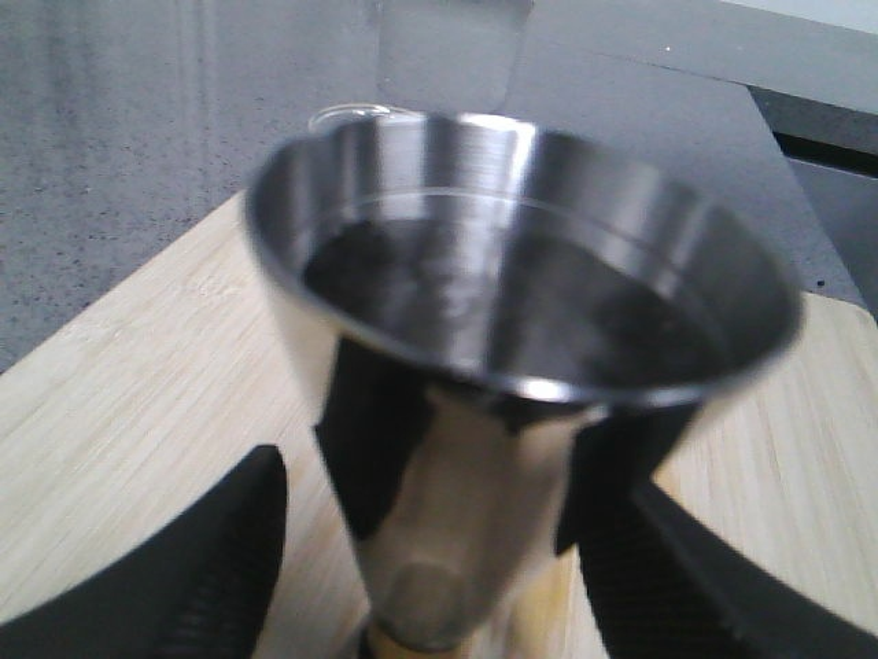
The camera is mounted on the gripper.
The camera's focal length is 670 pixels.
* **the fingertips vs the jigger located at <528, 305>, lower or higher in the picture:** lower
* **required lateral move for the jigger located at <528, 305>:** right
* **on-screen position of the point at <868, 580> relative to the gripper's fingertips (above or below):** below
